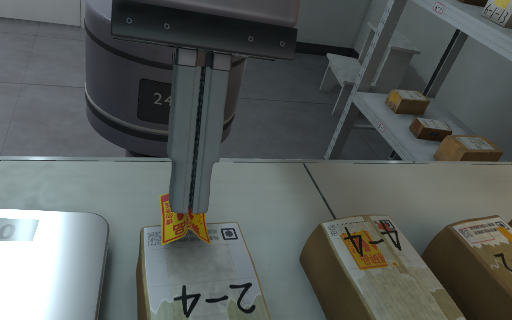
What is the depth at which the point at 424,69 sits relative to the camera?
2.673 meters

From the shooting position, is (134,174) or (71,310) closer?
(71,310)

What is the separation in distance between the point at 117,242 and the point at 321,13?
3090 mm

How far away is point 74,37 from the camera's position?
2.596m

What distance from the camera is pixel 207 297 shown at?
272 millimetres

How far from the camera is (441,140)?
167.9 cm

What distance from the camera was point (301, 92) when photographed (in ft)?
8.936

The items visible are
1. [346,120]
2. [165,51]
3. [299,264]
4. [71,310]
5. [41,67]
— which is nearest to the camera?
[71,310]

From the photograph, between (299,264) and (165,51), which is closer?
(299,264)

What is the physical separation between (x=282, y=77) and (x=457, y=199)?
2.388 m

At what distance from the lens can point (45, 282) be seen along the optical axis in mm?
296

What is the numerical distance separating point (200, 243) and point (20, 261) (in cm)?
13.3

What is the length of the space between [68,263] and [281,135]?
1.954 meters

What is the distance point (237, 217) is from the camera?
0.419 meters

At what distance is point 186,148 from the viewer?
0.267 metres

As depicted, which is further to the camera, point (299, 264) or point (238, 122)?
point (238, 122)

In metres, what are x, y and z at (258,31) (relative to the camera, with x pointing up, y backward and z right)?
(0.079, -0.253, 0.002)

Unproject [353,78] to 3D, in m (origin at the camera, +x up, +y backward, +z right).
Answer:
(0.483, -2.453, 0.578)

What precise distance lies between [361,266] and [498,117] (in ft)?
7.286

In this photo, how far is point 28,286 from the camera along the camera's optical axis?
29.0 cm

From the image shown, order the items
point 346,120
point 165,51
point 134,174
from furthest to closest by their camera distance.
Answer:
point 346,120, point 165,51, point 134,174

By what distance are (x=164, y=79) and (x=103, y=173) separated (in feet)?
1.235

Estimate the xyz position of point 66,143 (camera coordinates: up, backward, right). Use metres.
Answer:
(0.071, -1.774, -0.812)
